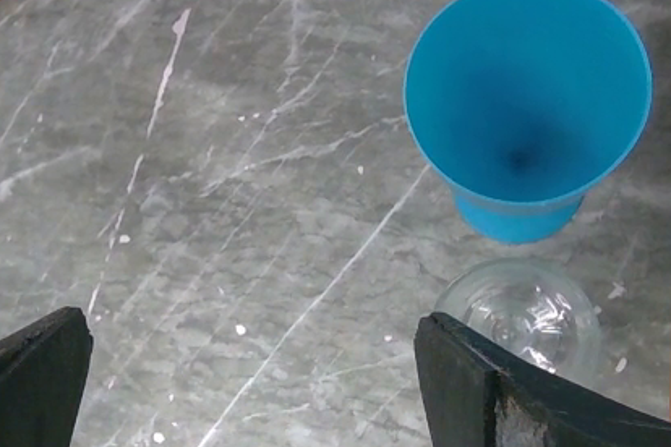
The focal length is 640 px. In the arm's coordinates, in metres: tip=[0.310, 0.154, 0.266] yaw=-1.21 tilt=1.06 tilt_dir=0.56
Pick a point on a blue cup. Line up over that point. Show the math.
Blue cup: pixel (529, 78)
Spot straight below the gripper: (417, 327)
Error right in the image ≈ 0.068 m
Error up in the image ≈ 0.110 m
Image right, in the arm's axes = (cos(yaw), sin(yaw)) = (cos(-1.21), sin(-1.21)) = (0.353, -0.936)
Image up, in the arm's axes = (-sin(yaw), cos(yaw)) = (0.936, 0.353)
Move = error right × image right + error up × image up = 0.068 × (0.353, -0.936) + 0.110 × (0.936, 0.353) = (0.127, -0.025) m
New position = tip + move = (0.310, 0.154) + (0.127, -0.025) = (0.437, 0.129) m
Length of the move = √(0.127² + (-0.025)²) = 0.129 m
Lined up to begin with (within 0.02 m)? 0.129 ≥ 0.02, so no
